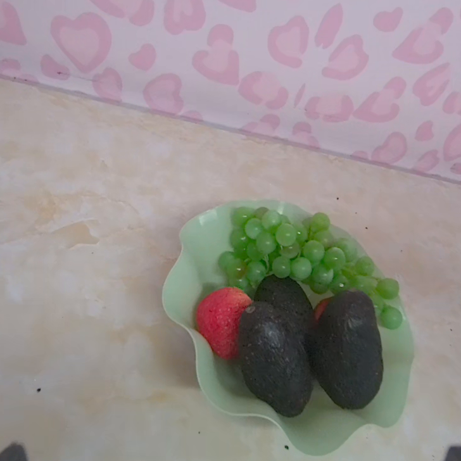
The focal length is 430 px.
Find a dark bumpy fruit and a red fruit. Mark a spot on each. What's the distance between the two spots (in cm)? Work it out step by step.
Dark bumpy fruit: at (274, 361), depth ~ 30.8 cm
Red fruit: at (219, 311), depth ~ 34.4 cm
Difference across the image ~ 4.9 cm
Depth difference = 34.4 - 30.8 = 3.6 cm
Straight-line distance = sqrt(difference across the image**2 + depth difference**2) = sqrt(4.9**2 + 3.6**2) = 6.1 cm
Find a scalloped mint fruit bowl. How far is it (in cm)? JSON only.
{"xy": [320, 429], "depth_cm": 31.7}
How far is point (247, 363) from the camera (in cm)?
31.5
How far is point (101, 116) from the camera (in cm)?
54.6
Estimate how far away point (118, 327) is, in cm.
36.8
